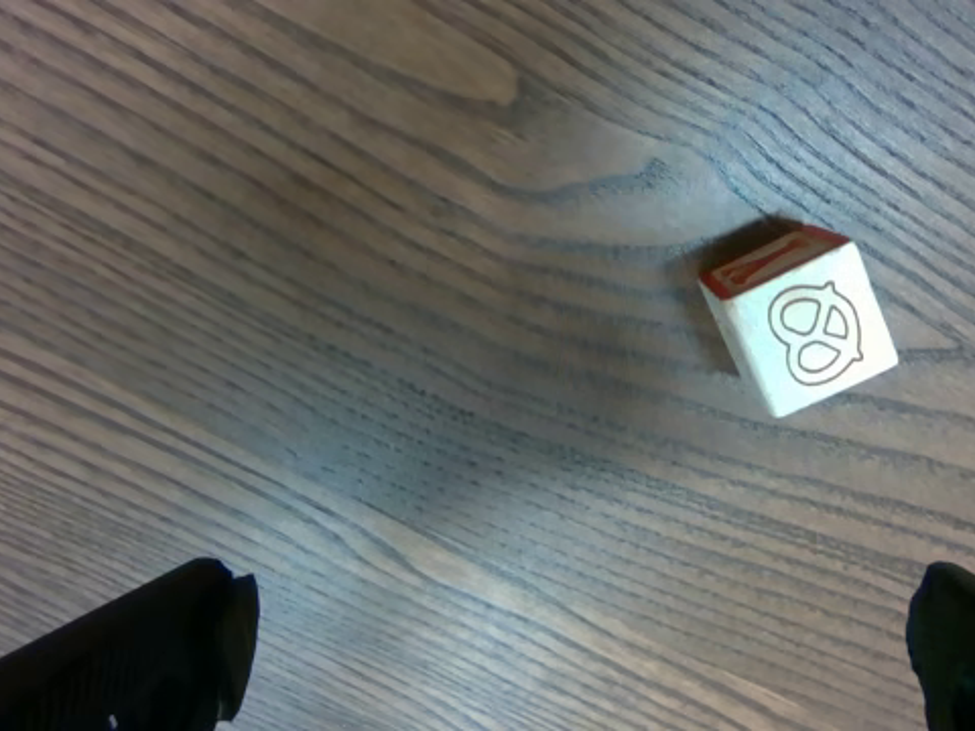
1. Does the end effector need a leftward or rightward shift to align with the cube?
Right
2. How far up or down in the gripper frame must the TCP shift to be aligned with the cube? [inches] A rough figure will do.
Up by 1 inch
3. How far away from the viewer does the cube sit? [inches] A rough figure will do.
~5 inches
